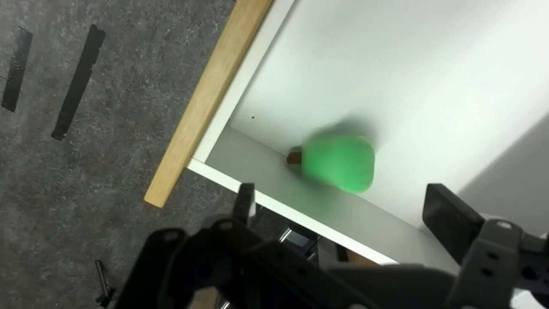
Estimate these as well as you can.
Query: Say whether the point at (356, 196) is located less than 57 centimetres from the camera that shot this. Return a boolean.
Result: True
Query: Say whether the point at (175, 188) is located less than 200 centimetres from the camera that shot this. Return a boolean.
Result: True
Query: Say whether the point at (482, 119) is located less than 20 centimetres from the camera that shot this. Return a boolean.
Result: False
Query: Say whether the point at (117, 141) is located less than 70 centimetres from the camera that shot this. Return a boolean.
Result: False
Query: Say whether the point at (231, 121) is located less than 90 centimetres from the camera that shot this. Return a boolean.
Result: True
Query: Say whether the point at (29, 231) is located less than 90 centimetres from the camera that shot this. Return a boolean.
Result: False
